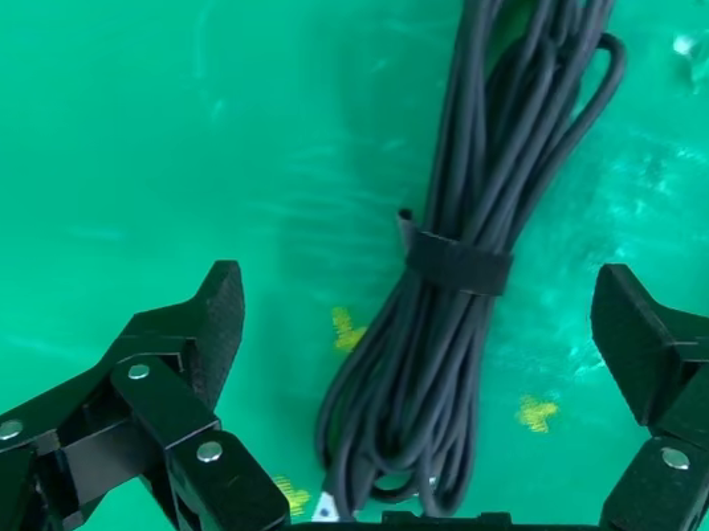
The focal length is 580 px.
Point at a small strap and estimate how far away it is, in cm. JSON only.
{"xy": [460, 264], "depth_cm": 14.8}
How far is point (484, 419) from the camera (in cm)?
18.1
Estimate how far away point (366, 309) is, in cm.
17.6
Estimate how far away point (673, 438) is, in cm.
8.8
